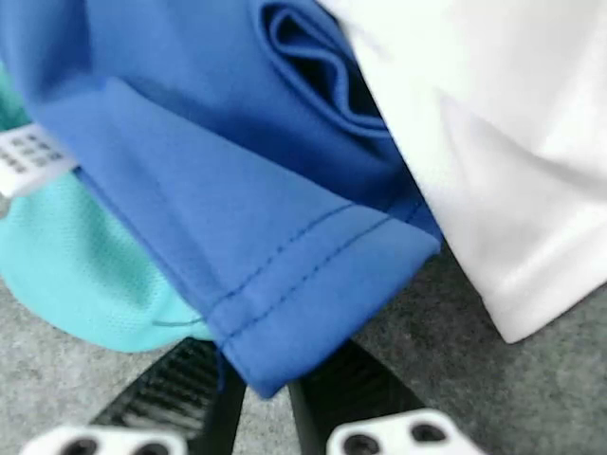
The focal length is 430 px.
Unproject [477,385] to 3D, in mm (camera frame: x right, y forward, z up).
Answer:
(53, 125, -46)

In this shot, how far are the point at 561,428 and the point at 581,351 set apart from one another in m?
0.022

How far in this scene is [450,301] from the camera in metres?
0.125

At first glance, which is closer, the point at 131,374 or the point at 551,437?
the point at 551,437

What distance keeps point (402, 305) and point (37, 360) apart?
0.133 m

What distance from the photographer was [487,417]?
124 millimetres

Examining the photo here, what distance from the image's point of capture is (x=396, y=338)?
0.127m

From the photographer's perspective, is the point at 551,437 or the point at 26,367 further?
the point at 26,367

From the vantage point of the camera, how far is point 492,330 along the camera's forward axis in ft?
0.411

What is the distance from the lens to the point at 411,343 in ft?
0.415

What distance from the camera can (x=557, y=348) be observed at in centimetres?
12.1

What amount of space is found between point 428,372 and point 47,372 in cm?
13.4

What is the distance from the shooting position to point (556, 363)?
120mm

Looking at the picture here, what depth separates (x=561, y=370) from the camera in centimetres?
12.0

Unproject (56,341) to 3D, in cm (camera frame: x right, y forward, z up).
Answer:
(-8.7, 15.8, -4.3)

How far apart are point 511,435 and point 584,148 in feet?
0.268

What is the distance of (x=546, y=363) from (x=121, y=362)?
135 mm

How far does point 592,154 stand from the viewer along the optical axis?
11.6 centimetres

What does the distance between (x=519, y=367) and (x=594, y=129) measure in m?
0.068

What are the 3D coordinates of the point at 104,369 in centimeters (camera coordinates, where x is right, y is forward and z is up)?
(-6.7, 15.3, -5.1)
